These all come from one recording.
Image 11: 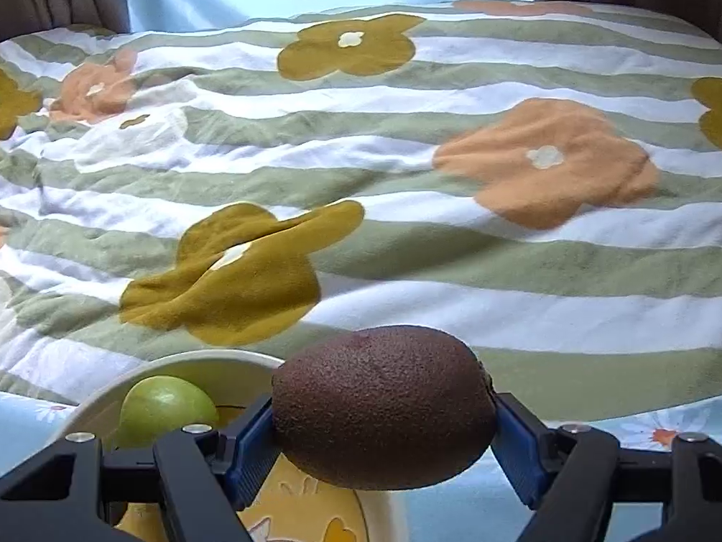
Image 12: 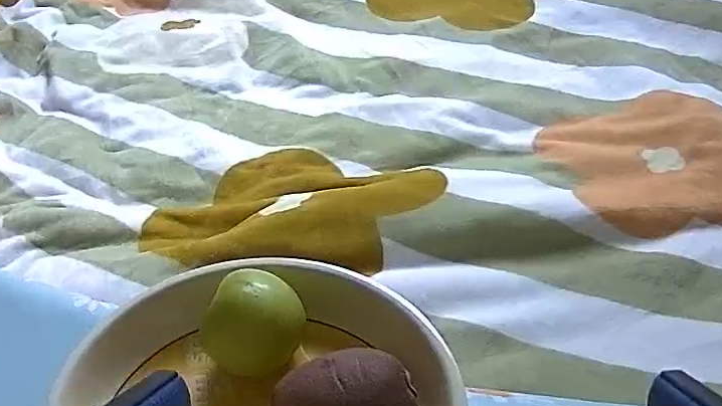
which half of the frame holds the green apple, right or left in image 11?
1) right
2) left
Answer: 2
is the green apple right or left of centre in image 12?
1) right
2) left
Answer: 2
